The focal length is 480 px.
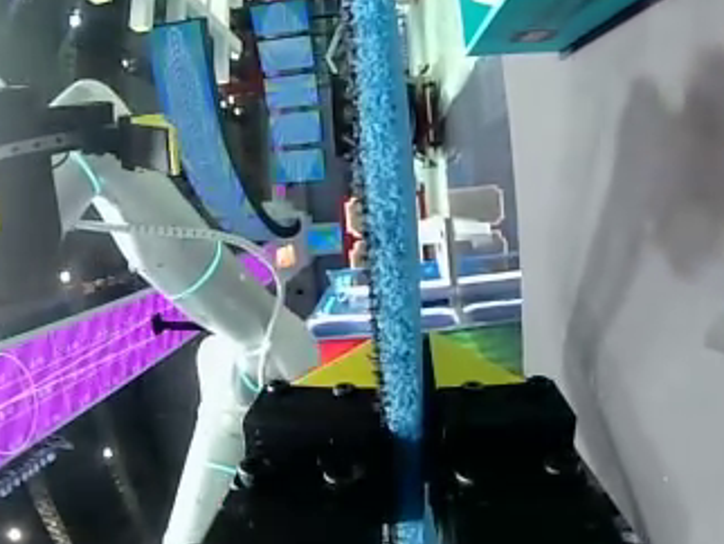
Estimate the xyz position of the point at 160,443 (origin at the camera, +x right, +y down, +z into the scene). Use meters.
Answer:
(-3.571, 3.228, 7.647)

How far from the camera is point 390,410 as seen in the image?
84mm

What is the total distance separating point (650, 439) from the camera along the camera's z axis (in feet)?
1.42

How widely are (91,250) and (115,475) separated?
3597 millimetres

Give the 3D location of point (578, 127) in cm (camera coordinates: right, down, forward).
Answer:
(28.3, -18.1, 55.3)

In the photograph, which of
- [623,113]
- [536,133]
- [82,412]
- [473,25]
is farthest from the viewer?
[82,412]

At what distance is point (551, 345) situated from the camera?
2.596 feet

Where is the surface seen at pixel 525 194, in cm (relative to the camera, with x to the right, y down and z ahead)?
(30.9, -14.1, 86.0)

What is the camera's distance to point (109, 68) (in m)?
6.18

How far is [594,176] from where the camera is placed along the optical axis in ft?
1.74

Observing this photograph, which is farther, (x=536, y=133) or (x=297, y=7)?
(x=297, y=7)

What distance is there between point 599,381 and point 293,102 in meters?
7.43

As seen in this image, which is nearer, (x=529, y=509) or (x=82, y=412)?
(x=529, y=509)

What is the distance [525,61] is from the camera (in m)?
0.73

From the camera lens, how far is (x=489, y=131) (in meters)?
4.47

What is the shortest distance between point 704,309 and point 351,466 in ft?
1.23

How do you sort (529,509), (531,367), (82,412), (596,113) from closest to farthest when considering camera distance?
(529,509) → (596,113) → (531,367) → (82,412)

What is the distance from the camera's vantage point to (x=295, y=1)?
6.80 metres

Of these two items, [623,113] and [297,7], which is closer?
[623,113]

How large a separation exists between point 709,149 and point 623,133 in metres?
0.15

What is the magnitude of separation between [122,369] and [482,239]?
598.2cm

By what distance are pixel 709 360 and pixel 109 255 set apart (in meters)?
7.98

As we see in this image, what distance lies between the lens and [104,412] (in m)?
6.52
